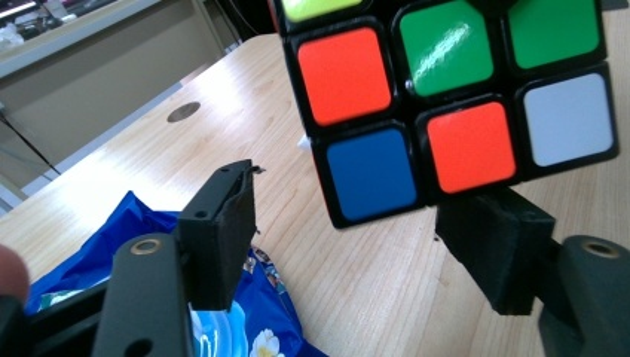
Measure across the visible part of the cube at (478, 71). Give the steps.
True span ≈ 6.4 cm
Edges: (300, 116), (606, 40)
Span in pixels = sqrt((606 - 300)^2 + (116 - 40)^2) = 315 px
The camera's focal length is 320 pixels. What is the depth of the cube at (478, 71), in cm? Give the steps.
Distance = focal length * true span / span in pixels = 320 * 6.4 / 315 = 6.5 cm
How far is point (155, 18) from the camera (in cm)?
150.3
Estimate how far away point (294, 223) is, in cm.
22.3
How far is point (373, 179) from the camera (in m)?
0.077
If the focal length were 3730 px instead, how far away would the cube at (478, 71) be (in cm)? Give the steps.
Distance = focal length * true span / span in pixels = 3730 * 6.4 / 315 = 75.8 cm
